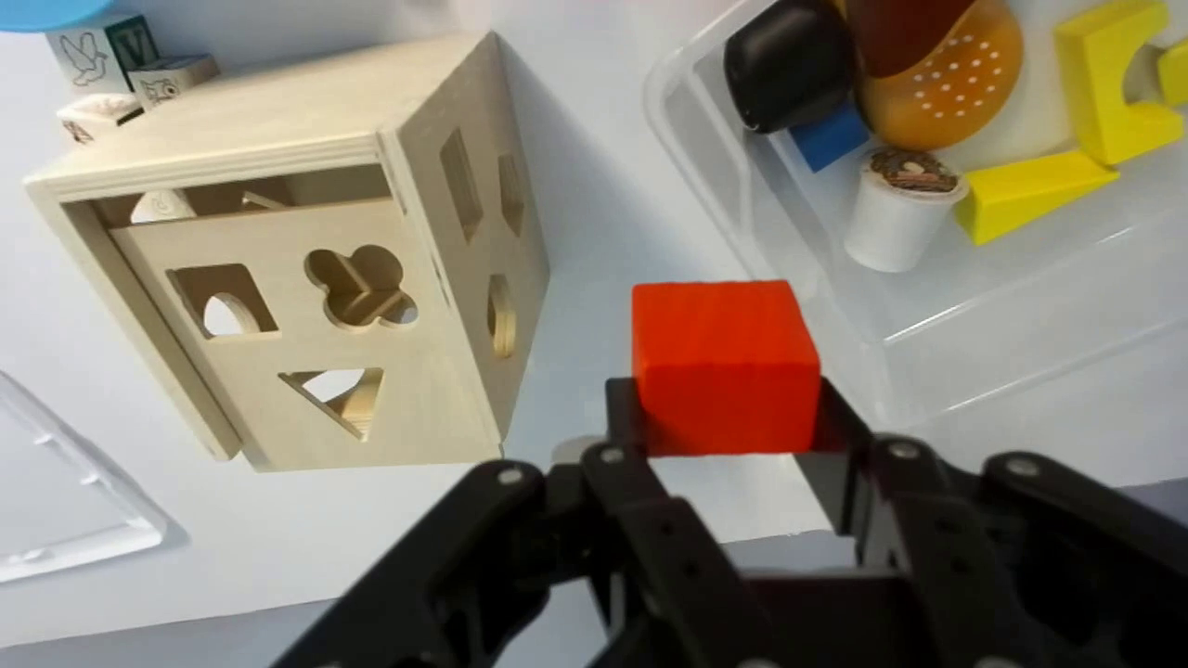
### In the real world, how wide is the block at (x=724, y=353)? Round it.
4 centimeters

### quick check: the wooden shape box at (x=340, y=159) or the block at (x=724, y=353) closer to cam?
the block

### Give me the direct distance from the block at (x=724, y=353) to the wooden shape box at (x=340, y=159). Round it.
14 centimeters

